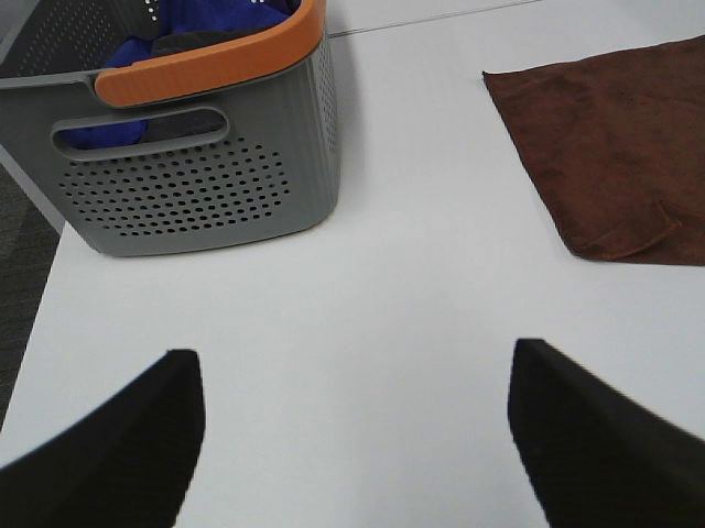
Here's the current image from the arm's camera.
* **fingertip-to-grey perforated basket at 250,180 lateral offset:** left: 7.3 centimetres
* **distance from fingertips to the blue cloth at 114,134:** 36.5 centimetres
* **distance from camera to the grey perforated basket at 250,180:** 42.1 centimetres
